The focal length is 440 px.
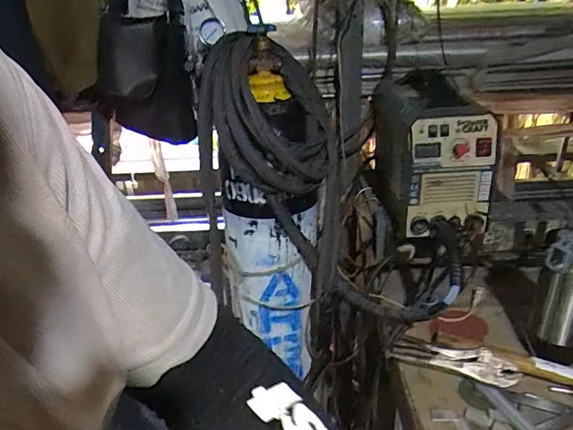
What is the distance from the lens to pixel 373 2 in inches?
34.21

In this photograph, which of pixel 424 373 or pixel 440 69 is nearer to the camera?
pixel 424 373

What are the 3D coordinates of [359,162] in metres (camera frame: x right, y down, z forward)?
(0.206, -0.149, 1.238)

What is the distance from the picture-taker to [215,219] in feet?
3.104

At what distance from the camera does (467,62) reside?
1.107 m

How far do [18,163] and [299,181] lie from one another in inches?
24.91

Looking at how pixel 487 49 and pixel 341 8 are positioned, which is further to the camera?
pixel 487 49

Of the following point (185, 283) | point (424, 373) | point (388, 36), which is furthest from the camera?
point (388, 36)

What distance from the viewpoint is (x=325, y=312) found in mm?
964

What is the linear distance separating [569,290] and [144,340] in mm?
719

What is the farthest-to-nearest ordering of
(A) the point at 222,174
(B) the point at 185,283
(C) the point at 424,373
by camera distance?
(A) the point at 222,174, (C) the point at 424,373, (B) the point at 185,283

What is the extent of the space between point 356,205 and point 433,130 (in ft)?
1.104

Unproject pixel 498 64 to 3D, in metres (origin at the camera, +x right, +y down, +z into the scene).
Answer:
(0.549, -0.390, 1.140)

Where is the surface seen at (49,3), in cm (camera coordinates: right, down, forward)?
(-43.0, -38.3, 79.8)

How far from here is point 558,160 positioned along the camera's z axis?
244.8 cm

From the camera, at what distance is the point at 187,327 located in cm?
30.8

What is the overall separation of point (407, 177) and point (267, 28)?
1.246ft

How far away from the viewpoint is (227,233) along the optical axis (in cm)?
94.5

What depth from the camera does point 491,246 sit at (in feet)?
3.151

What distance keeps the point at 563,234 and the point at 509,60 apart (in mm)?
615

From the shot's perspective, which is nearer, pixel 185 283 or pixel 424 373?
pixel 185 283

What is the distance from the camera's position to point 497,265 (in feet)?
3.497

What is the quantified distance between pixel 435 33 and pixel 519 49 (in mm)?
243
